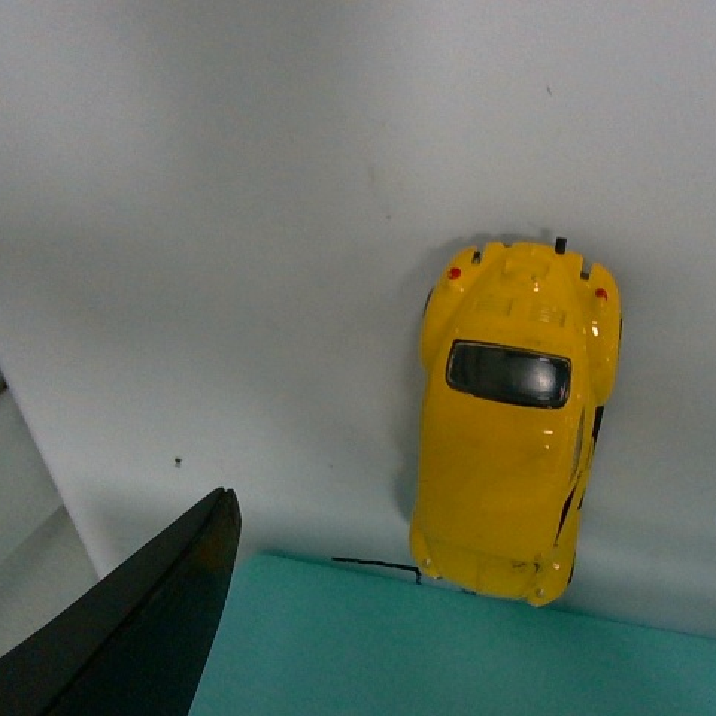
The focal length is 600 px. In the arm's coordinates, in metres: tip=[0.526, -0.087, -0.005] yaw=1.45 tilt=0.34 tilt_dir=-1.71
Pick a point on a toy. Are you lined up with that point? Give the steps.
Toy: at (519, 419)
Going straight down, the gripper lands at: (508, 394)
Error right in the picture ≈ 0.004 m
Error up in the picture ≈ -0.005 m
Picture right, in the arm's axes = (cos(yaw), sin(yaw)) = (cos(1.45), sin(1.45)) = (0.121, 0.993)
Picture up, in the arm's axes = (-sin(yaw), cos(yaw)) = (-0.993, 0.121)
Move = error right × picture right + error up × picture up = 0.004 × (0.121, 0.993) + (-0.005) × (-0.993, 0.121) = (0.005, 0.003) m
Goal = tip + move = (0.526, -0.087) + (0.005, 0.003) = (0.531, -0.084) m
Distance to move = √(0.005² + 0.003²) = 0.006 m
Lined up (within 0.02 m)? 0.006 < 0.02, so yes
